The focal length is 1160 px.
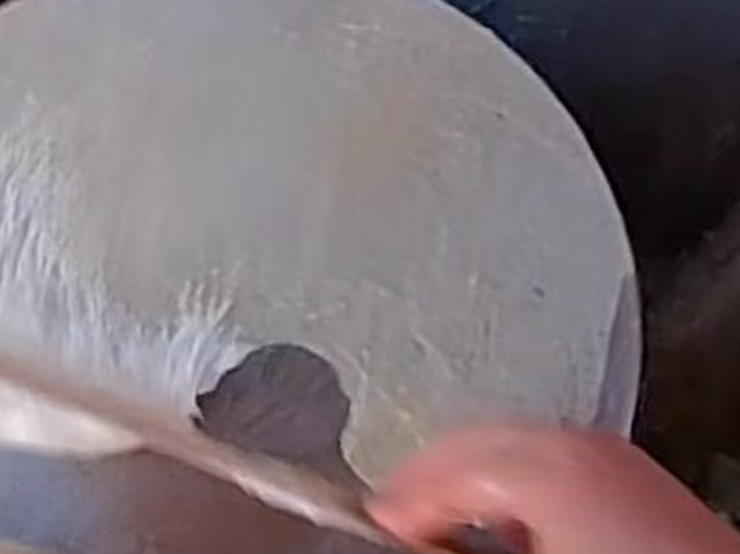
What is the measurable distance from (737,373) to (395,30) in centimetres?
46.4

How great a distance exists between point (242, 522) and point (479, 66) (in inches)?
10.14

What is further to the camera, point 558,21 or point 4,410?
point 558,21

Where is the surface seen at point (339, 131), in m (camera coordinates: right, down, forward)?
(-0.016, -0.071, 0.567)

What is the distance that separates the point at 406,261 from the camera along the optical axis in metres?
0.545

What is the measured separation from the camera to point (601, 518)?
40.3 cm

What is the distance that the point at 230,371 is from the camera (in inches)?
20.08

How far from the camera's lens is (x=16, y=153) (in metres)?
0.549

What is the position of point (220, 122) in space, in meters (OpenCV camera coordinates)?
(-0.073, -0.075, 0.560)

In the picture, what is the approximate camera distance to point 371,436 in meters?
0.510

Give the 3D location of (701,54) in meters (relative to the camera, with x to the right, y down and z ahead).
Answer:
(0.299, -0.206, 1.124)

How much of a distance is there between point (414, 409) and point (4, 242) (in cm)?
20.4

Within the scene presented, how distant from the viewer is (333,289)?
53.3 cm

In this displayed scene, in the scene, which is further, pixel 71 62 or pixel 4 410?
pixel 71 62

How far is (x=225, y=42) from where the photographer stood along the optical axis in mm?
578

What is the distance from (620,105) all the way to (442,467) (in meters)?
0.836

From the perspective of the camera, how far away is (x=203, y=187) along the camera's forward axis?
546 mm

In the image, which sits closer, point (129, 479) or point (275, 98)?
point (129, 479)

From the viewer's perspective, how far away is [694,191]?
4.186ft

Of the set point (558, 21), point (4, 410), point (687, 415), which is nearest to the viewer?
point (4, 410)

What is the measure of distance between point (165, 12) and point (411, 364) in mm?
219

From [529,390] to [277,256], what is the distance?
126mm

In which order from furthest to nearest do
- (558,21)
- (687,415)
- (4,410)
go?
(558,21) → (687,415) → (4,410)
